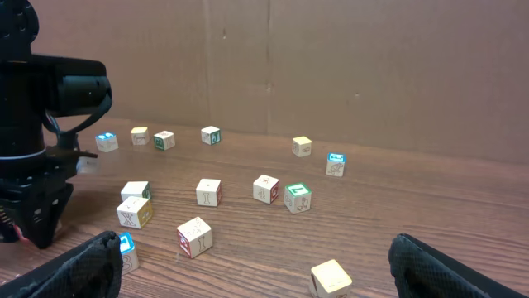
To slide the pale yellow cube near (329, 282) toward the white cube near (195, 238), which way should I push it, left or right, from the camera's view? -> Left
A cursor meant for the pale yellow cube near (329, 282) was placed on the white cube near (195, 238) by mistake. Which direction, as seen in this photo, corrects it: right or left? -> Right
